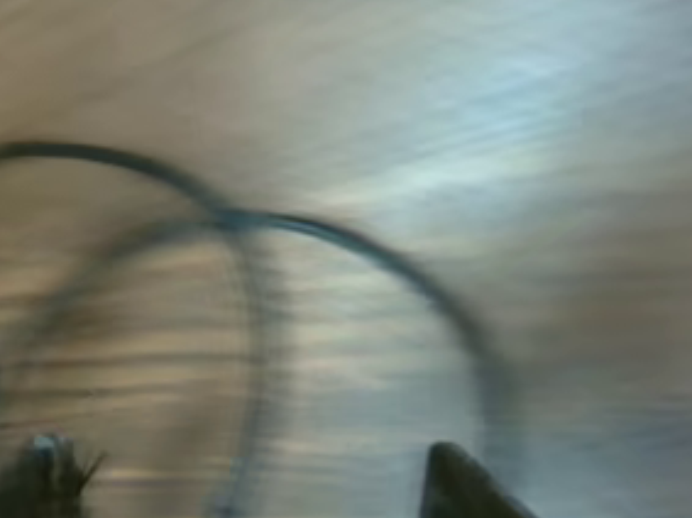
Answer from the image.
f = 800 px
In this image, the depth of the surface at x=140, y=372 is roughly 24.2 centimeters.
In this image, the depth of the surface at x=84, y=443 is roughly 25.1 centimeters.
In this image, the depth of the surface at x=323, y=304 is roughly 22.4 centimeters.
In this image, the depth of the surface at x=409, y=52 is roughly 20.9 centimeters.
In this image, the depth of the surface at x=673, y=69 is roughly 19.4 centimeters.
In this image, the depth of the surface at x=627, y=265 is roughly 20.2 centimeters.
